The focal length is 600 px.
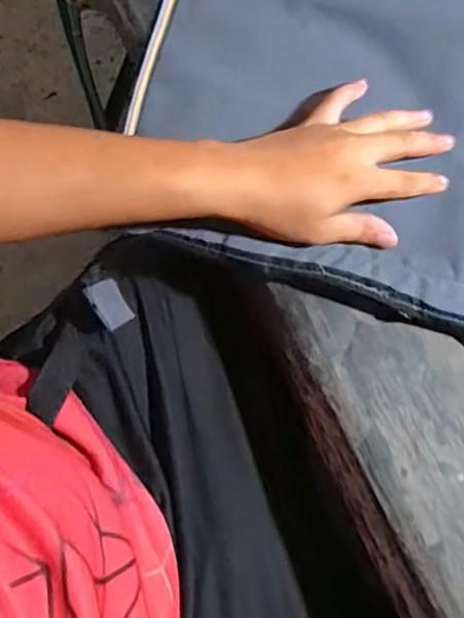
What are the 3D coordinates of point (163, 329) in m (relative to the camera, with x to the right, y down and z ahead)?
(-0.054, 0.009, 0.482)

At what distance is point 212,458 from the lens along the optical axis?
1.524 feet

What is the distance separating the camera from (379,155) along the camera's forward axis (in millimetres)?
391

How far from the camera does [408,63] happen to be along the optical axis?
43.1cm

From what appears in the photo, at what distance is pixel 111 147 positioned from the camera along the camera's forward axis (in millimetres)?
366

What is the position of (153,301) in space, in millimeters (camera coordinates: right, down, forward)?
(-62, -13, 483)

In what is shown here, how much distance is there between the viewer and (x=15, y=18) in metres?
1.36

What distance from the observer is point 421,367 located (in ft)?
1.37

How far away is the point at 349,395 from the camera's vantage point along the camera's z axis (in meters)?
0.41

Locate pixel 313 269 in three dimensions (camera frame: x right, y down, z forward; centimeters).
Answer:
(5.5, -3.2, 40.9)

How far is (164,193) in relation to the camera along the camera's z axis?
0.37m

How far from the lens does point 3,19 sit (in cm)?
137.1
